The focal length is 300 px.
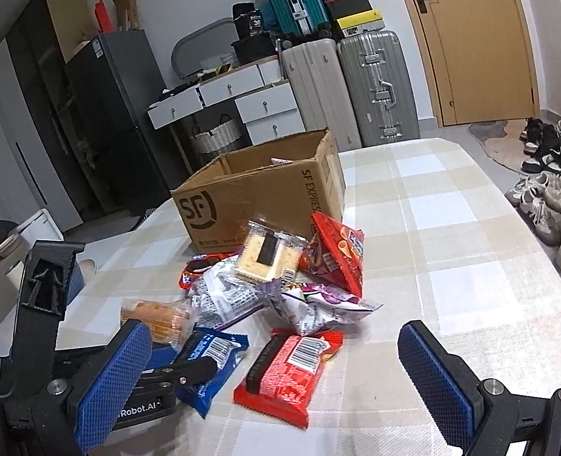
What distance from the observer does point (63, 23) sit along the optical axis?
155.3 cm

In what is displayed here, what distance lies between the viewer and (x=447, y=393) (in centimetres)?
6.7

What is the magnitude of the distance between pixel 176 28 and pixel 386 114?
1.707 meters

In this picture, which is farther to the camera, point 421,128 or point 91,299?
point 421,128

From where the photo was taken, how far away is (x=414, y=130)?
64.17 inches

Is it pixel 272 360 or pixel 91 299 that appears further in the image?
pixel 91 299

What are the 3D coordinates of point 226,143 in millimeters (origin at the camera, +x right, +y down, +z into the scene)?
(-363, -577, 1978)

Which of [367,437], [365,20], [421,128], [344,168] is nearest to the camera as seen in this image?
[367,437]

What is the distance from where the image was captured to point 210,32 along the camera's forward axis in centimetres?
184.0

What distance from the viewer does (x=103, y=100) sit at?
1822mm

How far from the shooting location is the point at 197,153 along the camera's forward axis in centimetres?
210.2

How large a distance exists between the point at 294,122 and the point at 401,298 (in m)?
1.708

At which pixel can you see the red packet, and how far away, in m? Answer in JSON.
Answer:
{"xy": [290, 370], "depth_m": 0.201}

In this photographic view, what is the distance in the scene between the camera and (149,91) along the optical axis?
6.461 ft

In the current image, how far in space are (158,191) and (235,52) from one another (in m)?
1.166

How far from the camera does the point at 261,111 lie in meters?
1.801

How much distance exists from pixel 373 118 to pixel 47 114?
9.017 ft

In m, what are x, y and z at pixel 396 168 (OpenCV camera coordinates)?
(0.195, -0.100, 0.476)
